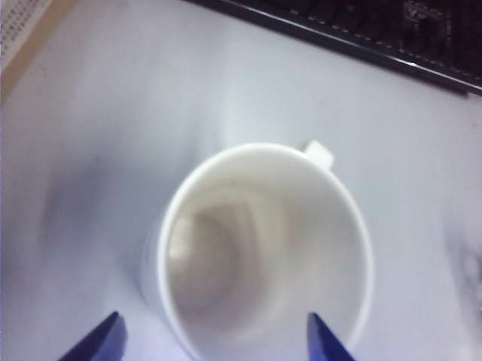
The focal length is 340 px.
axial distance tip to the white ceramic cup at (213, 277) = 0.107 meters
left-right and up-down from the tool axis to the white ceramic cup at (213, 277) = 0.015 meters left / 0.091 meters down
